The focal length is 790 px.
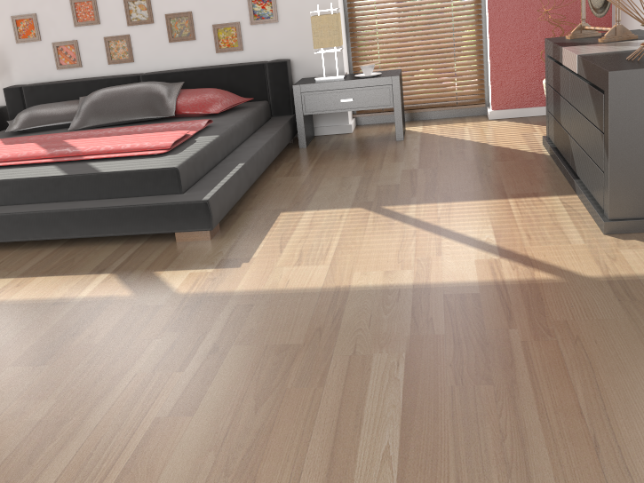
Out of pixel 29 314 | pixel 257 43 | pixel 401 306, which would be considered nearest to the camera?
pixel 401 306

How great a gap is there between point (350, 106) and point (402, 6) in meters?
0.98

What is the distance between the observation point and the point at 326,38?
17.0ft

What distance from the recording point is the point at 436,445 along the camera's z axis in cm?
177

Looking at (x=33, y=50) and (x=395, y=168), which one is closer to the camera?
(x=395, y=168)

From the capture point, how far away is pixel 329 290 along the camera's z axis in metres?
2.73

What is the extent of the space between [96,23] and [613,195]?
4.07 metres

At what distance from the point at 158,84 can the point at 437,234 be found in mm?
2633

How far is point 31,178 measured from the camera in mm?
3615

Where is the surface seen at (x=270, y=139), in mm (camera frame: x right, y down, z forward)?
(-308, -607, 4681)

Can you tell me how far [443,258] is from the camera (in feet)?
9.61

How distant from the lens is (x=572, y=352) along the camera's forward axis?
2129 millimetres

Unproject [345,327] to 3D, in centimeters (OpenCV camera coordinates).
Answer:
(7, 26, 242)

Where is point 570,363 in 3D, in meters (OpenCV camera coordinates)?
(0.64, 0.32, 2.07)

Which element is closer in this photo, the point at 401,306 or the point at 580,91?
the point at 401,306

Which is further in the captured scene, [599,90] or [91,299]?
[599,90]

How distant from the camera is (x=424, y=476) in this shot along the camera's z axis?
1663 millimetres

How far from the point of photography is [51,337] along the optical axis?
256 centimetres

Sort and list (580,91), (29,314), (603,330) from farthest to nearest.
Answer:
1. (580,91)
2. (29,314)
3. (603,330)

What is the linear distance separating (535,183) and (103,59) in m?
3.43

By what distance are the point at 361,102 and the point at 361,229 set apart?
6.47 ft

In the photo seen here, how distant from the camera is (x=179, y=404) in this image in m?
2.05

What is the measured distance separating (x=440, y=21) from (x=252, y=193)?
2286 mm
